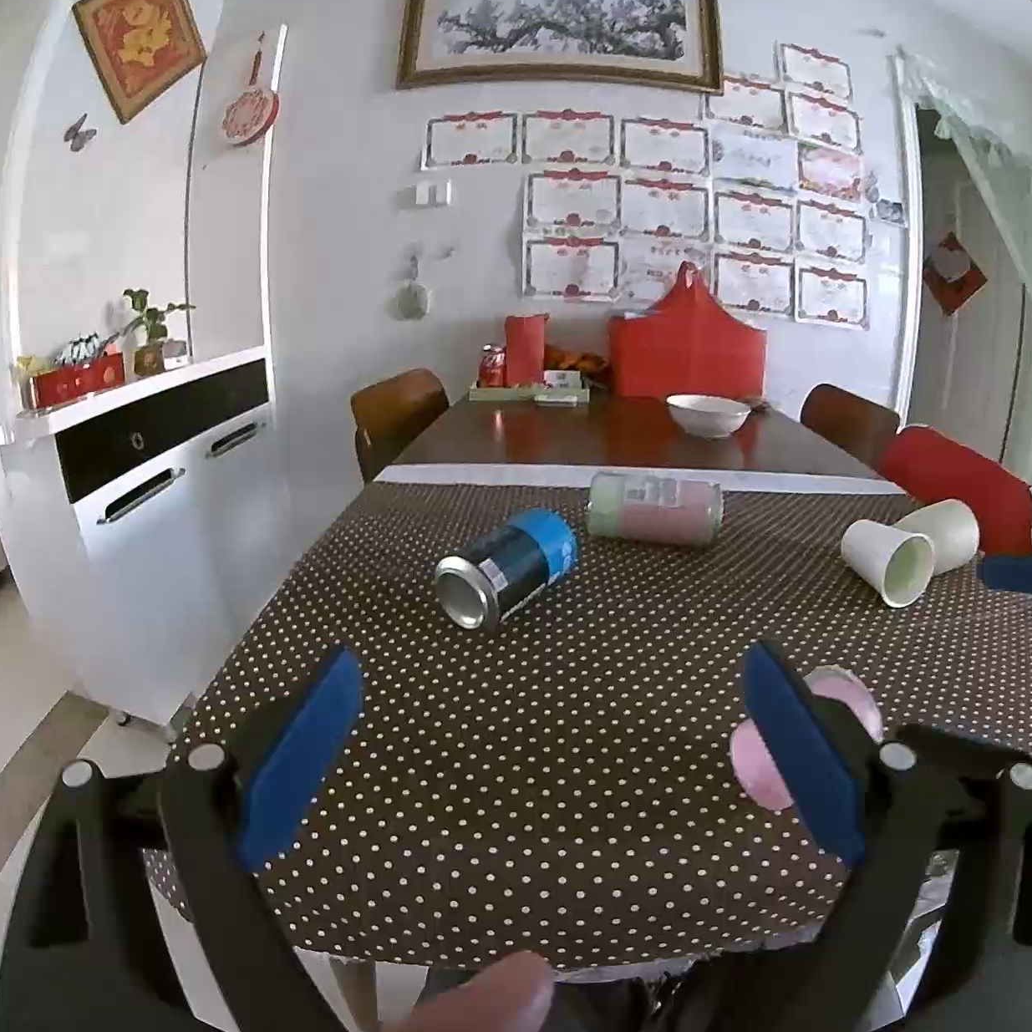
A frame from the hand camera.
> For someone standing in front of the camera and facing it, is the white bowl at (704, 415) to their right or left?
left
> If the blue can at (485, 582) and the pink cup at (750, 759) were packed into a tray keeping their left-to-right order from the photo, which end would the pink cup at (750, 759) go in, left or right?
right
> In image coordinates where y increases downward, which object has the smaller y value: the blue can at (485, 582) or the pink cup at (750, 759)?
the blue can
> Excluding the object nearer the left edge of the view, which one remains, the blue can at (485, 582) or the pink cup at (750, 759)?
the pink cup
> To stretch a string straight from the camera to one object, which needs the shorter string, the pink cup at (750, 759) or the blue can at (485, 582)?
the pink cup
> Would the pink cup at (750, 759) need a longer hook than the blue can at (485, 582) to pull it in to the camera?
no
